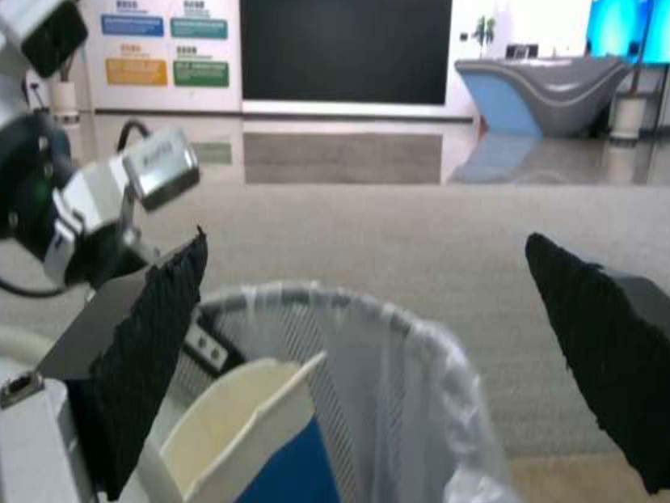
> Say how far the surface at (82, 184) is from the surface at (81, 255).
I get 3.3 centimeters.
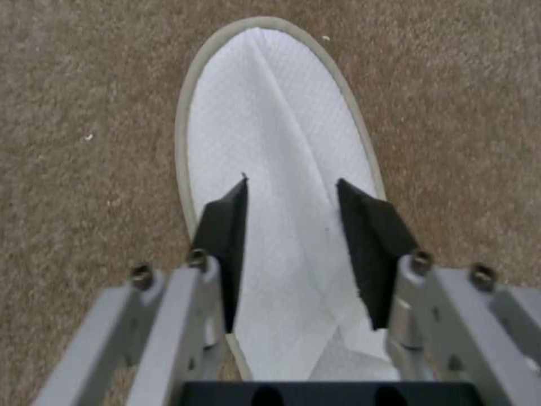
> Say how far the surface at (281, 368) is from the surface at (104, 264).
I get 11.2 centimeters.
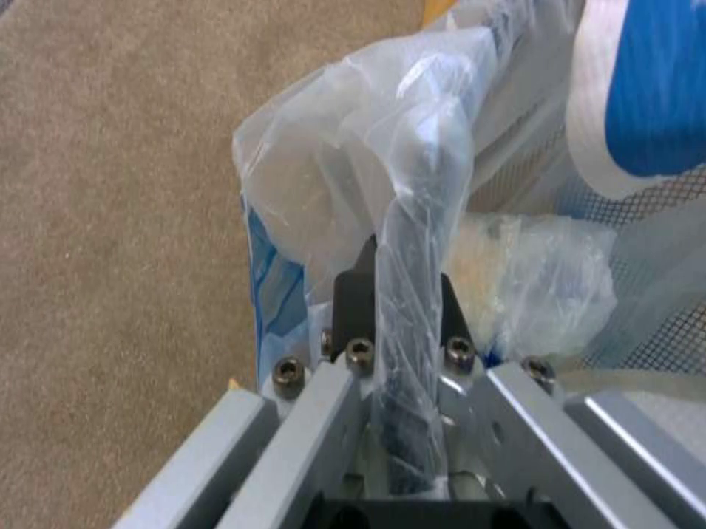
> Say how far the surface at (197, 236) is from the surface at (35, 101).
I get 20.4 centimeters.
